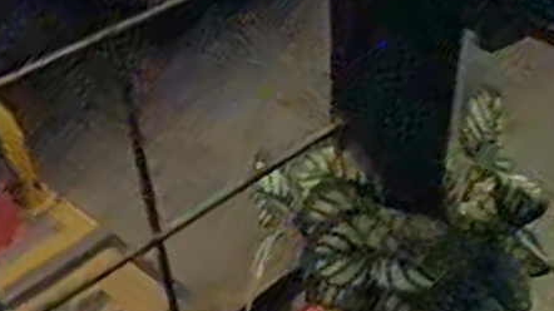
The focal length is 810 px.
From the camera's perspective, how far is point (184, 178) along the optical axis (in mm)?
765

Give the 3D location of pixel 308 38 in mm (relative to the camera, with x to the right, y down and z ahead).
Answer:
(25, -90, 630)

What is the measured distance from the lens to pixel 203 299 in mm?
802

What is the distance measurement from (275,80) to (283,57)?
28mm

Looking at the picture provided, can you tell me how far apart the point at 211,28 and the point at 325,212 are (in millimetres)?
173

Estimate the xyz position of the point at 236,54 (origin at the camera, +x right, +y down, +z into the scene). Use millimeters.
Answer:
(-33, -82, 668)

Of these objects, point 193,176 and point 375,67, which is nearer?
point 375,67

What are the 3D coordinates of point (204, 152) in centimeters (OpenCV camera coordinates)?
(-6.5, -0.3, 74.5)

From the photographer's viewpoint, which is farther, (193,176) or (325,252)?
(193,176)

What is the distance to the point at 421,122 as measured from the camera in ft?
2.163

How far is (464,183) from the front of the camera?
64.3 cm

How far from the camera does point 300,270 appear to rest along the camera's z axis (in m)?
0.672

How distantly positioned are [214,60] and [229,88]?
2.9cm

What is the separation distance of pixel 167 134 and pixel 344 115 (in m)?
0.166

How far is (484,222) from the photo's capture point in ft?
2.031

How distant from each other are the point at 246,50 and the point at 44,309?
25.4 cm

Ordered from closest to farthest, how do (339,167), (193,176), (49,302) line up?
1. (49,302)
2. (339,167)
3. (193,176)

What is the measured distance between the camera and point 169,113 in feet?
2.375

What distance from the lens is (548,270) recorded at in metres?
0.663

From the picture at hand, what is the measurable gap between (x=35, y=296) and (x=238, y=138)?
218mm

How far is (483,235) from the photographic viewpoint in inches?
24.85

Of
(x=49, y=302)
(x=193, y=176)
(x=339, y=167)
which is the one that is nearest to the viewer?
(x=49, y=302)

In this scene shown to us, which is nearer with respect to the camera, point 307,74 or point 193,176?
point 307,74
